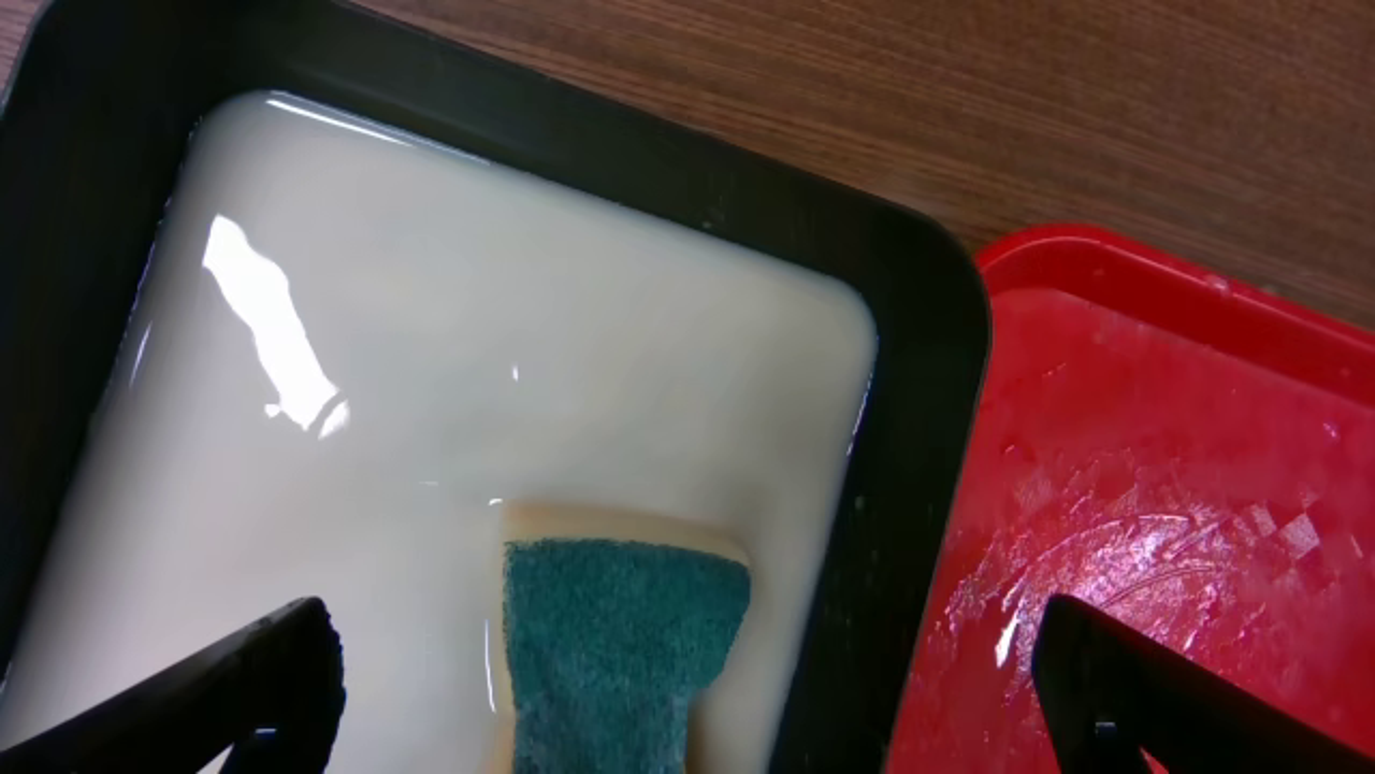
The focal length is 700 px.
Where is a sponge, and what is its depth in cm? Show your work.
Position in the image: (624, 581)
Edge pixels: (503, 638), (731, 645)
Size in pixels = √((731 - 503)² + (645 - 638)²) = 228 px
Actual size ≈ 4.7 cm
Depth = focal length · actual size / size in pixels = 700 · 4.7 / 228 = 14.4 cm
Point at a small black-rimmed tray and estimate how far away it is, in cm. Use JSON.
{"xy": [132, 65], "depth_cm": 13.3}
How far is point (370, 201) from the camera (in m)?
0.162
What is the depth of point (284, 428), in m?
0.158
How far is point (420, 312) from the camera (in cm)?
16.4
